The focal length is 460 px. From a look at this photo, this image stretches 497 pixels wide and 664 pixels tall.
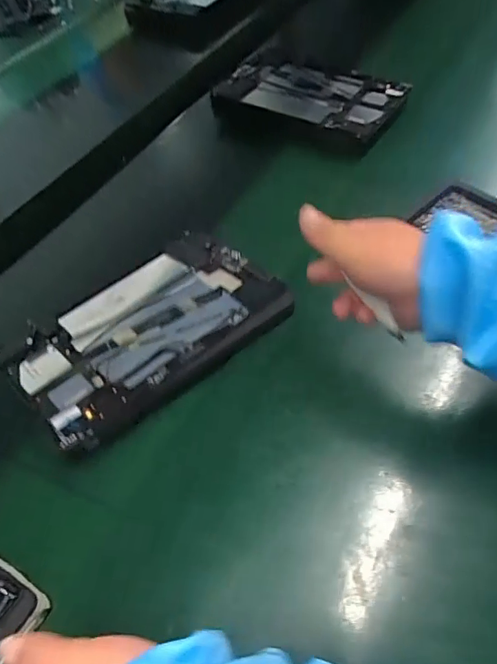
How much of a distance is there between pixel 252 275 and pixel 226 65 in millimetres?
649

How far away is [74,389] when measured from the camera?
40.6cm

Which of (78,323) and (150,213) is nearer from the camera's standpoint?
(78,323)

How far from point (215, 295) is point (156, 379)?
108mm

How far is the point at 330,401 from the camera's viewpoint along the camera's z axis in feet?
1.303

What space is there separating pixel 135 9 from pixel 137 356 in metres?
0.766

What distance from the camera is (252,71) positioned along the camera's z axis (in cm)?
72.6

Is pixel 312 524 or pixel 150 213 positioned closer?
pixel 312 524

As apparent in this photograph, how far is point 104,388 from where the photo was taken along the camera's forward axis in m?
0.403

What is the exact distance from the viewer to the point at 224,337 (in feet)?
1.392

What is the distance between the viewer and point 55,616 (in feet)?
1.016

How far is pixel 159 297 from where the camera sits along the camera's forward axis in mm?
471

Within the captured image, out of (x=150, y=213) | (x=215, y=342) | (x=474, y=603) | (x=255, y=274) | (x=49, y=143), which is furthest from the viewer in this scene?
(x=49, y=143)

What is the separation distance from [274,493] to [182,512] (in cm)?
7.1

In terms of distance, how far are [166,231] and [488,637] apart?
59.9 centimetres

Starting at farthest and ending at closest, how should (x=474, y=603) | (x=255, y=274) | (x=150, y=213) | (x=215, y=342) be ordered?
(x=150, y=213) → (x=255, y=274) → (x=215, y=342) → (x=474, y=603)

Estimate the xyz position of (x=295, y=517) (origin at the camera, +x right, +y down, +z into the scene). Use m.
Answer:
(0.037, 0.146, 0.330)

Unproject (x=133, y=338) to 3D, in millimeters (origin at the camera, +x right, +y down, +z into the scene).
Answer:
(-101, 14, 441)

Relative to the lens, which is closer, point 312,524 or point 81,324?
point 312,524

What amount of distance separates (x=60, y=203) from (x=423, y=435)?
50.0cm

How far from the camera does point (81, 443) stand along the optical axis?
0.371m

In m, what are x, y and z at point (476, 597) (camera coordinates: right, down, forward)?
(0.160, 0.188, 0.274)

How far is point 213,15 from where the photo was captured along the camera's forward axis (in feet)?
3.123
